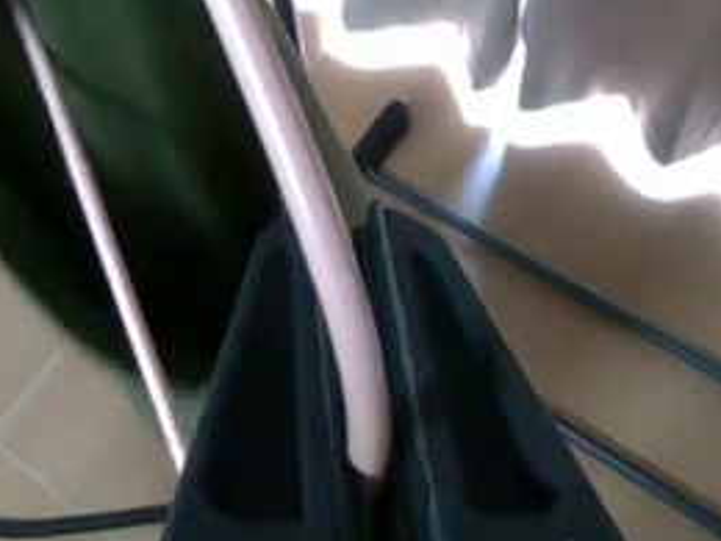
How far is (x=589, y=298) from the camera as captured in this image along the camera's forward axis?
1.058m

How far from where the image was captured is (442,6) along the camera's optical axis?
3.602 feet

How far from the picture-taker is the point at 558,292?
3.522 feet

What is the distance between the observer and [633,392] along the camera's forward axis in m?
1.038

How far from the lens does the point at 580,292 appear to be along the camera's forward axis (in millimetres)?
1061

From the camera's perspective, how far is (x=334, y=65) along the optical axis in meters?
1.182

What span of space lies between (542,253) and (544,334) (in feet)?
0.324

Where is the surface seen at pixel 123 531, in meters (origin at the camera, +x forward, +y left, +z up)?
(1.024, 0.277, -0.303)

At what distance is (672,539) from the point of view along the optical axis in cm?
98.1

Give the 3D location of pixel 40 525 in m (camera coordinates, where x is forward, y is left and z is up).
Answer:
(1.034, 0.381, -0.303)

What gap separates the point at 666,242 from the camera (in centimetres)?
108.8

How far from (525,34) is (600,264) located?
0.922ft

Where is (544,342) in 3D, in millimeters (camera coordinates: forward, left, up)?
(1054, -208, -83)

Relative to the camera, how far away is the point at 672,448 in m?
1.016
